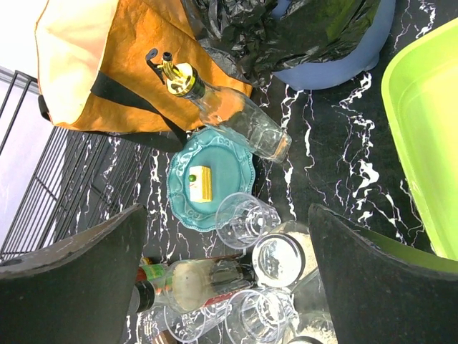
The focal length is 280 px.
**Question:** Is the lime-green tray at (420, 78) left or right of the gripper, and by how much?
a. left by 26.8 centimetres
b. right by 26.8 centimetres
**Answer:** b

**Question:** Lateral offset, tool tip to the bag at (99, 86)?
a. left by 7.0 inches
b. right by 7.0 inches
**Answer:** a

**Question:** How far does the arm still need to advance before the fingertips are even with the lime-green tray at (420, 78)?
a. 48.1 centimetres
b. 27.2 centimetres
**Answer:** b

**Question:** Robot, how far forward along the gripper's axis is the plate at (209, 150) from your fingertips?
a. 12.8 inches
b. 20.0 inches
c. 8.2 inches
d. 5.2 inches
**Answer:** a

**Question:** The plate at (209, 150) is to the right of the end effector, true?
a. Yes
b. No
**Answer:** b

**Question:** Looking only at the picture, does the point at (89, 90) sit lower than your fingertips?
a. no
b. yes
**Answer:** a

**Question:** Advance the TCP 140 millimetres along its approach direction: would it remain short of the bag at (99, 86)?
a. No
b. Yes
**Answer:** b

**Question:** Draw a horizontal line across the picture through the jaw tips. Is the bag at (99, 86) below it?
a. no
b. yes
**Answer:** a

